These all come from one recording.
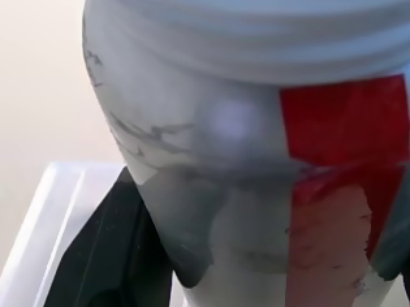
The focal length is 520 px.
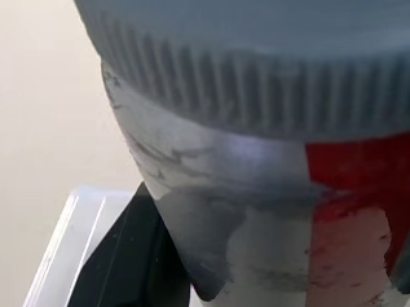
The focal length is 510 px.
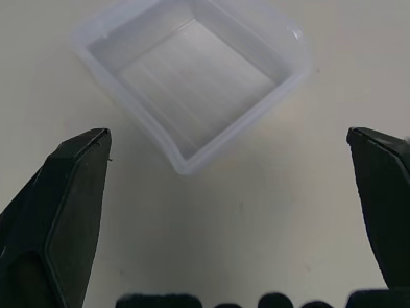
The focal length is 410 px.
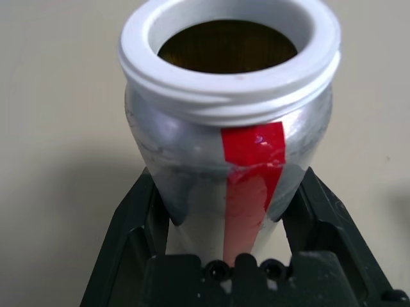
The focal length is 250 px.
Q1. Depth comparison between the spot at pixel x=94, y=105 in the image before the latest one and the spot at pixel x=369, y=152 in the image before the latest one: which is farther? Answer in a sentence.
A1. Ranking the spot at pixel x=94, y=105 in the image before the latest one and the spot at pixel x=369, y=152 in the image before the latest one by depth, the farther comes out as the spot at pixel x=94, y=105 in the image before the latest one.

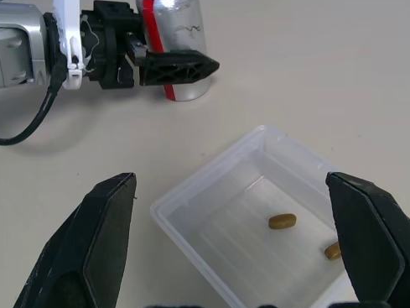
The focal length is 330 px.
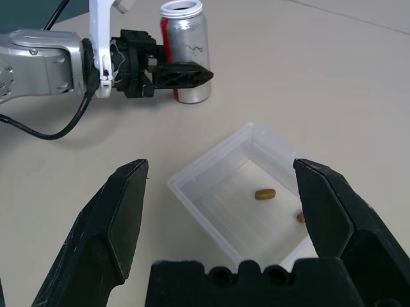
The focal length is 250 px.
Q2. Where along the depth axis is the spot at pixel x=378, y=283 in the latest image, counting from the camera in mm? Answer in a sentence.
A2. Seen from the camera, the spot at pixel x=378, y=283 in the latest image lies at a depth of 71 millimeters.

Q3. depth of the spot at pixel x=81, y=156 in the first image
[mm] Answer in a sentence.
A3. Looking through the camera, the spot at pixel x=81, y=156 in the first image is about 268 millimeters away.

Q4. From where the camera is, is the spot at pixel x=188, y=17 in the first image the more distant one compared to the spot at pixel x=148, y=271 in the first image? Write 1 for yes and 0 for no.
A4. 0

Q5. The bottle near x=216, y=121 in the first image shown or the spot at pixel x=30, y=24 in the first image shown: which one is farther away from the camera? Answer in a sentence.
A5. As for the bottle near x=216, y=121 in the first image shown and the spot at pixel x=30, y=24 in the first image shown, the farther away is the spot at pixel x=30, y=24 in the first image shown.

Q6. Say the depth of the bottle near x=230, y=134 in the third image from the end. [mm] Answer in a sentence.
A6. The photo places the bottle near x=230, y=134 in the third image from the end at a depth of 53 millimeters.

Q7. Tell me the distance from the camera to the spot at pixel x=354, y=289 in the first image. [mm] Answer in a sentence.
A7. From the lens, the spot at pixel x=354, y=289 in the first image is about 85 millimeters away.

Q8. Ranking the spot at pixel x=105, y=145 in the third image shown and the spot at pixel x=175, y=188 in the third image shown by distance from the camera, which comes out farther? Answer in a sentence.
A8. Of the two, the spot at pixel x=105, y=145 in the third image shown and the spot at pixel x=175, y=188 in the third image shown, the farther is the spot at pixel x=175, y=188 in the third image shown.

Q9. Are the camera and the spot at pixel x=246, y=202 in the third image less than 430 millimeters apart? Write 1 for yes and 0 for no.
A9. 1

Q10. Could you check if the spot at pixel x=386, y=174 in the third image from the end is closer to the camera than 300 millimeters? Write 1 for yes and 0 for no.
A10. 1

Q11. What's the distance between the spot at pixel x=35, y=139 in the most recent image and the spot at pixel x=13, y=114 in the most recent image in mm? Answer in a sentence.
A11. The direct distance between the spot at pixel x=35, y=139 in the most recent image and the spot at pixel x=13, y=114 in the most recent image works out to 71 millimeters.

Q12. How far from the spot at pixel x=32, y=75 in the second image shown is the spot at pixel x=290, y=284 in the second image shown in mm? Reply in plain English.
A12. Straight-line distance, the spot at pixel x=290, y=284 in the second image shown to the spot at pixel x=32, y=75 in the second image shown: 305 millimeters.

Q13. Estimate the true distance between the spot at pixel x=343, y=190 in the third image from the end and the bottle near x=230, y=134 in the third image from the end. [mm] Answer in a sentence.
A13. Measured in 3D, the distance from the spot at pixel x=343, y=190 in the third image from the end to the bottle near x=230, y=134 in the third image from the end is 132 millimeters.

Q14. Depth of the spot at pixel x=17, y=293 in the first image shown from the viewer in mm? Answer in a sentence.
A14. The spot at pixel x=17, y=293 in the first image shown appears at a camera distance of 224 millimeters.

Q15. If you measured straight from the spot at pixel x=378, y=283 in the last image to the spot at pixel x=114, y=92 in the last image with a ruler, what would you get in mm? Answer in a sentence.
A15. Measured point to point, the spot at pixel x=378, y=283 in the last image and the spot at pixel x=114, y=92 in the last image are 418 millimeters apart.

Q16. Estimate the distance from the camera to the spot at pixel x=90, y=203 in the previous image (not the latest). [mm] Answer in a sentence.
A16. In camera coordinates, the spot at pixel x=90, y=203 in the previous image (not the latest) has a depth of 94 millimeters.

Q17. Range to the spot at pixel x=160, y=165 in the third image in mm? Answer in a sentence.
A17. The camera is separated from the spot at pixel x=160, y=165 in the third image by 209 millimeters.

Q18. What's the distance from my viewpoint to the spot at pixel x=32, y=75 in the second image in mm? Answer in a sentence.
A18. The camera sees the spot at pixel x=32, y=75 in the second image at a depth of 345 millimeters.

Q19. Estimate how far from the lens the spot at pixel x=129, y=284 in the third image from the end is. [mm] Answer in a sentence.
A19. In camera coordinates, the spot at pixel x=129, y=284 in the third image from the end has a depth of 74 millimeters.

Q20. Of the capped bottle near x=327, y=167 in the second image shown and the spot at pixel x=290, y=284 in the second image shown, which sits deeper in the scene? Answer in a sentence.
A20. In terms of distance to the camera, between the capped bottle near x=327, y=167 in the second image shown and the spot at pixel x=290, y=284 in the second image shown the larger belongs to the spot at pixel x=290, y=284 in the second image shown.

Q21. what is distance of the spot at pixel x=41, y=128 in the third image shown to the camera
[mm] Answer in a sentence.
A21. From the lens, the spot at pixel x=41, y=128 in the third image shown is about 221 millimeters away.

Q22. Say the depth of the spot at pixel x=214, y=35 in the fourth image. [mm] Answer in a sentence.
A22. The distance between the lens and the spot at pixel x=214, y=35 in the fourth image is 74 millimeters.

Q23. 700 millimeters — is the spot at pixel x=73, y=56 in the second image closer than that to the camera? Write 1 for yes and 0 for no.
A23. 1

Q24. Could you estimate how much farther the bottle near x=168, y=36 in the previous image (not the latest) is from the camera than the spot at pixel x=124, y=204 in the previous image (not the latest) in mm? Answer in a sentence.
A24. The bottle near x=168, y=36 in the previous image (not the latest) sits deeper in the scene than the spot at pixel x=124, y=204 in the previous image (not the latest), by 212 millimeters.

